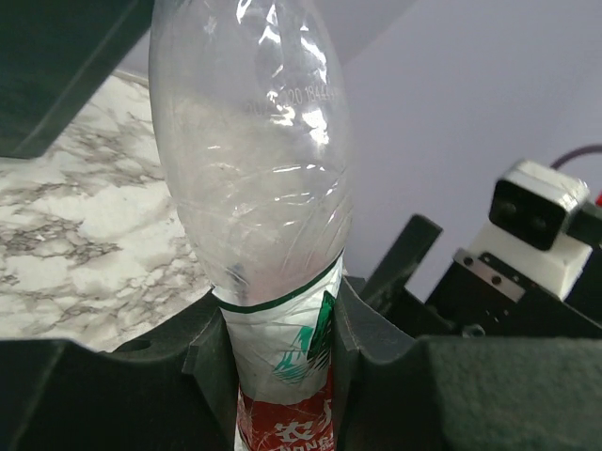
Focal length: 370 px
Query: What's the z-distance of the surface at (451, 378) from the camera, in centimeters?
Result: 3.2 centimeters.
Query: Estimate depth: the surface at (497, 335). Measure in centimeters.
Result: 21.7 centimeters.
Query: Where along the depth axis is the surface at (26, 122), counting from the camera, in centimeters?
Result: 37.1 centimeters.
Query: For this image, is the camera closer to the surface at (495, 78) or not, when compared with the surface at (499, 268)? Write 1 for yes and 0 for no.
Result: 0
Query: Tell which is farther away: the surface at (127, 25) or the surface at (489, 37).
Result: The surface at (489, 37).
